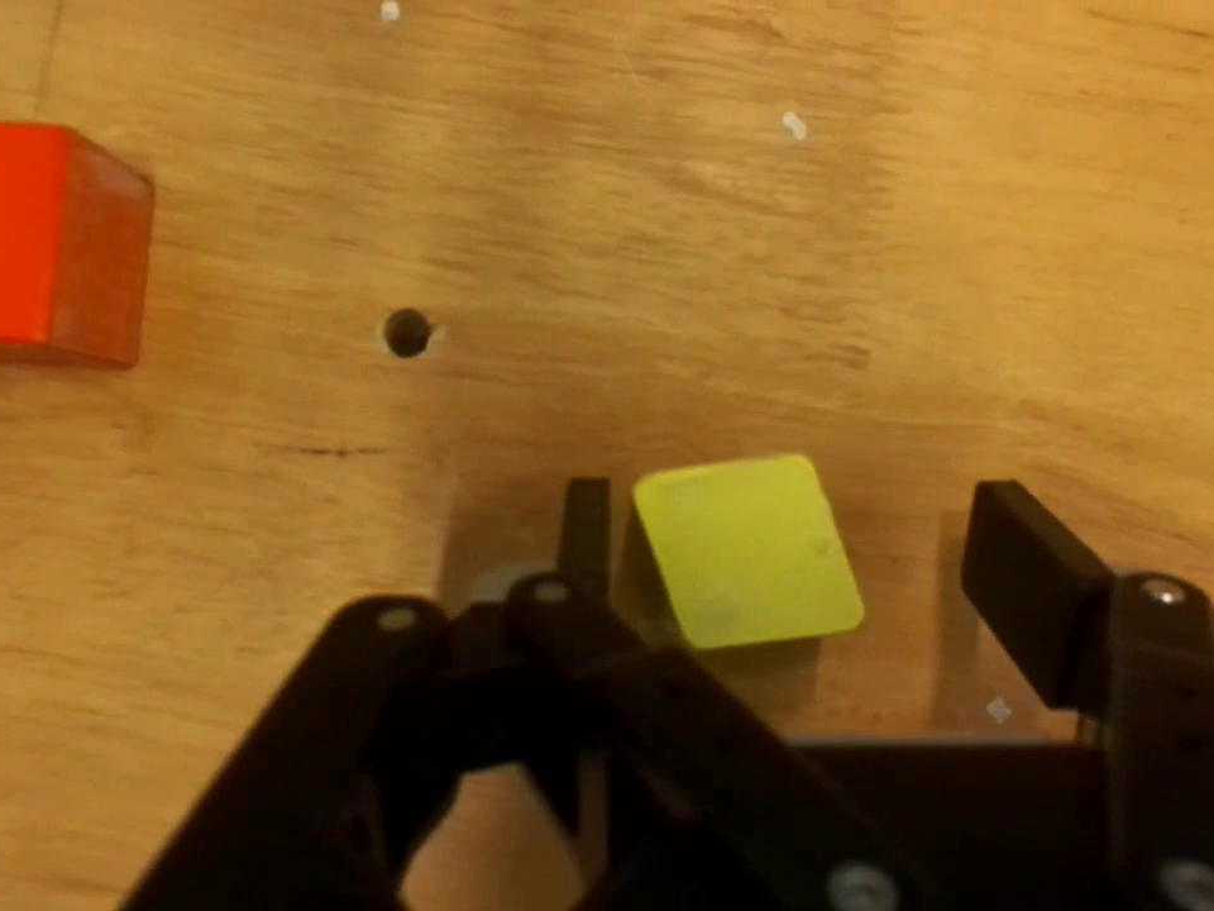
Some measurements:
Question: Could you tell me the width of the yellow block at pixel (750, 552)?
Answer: ~36 millimeters.

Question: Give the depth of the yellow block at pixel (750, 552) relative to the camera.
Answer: ~183 millimeters.

